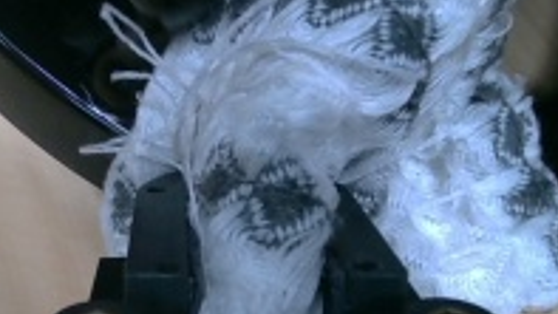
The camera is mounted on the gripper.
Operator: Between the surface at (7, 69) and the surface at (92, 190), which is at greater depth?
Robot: the surface at (92, 190)
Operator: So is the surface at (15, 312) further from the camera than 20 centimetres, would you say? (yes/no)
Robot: no
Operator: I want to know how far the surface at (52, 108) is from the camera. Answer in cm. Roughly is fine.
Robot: 10 centimetres
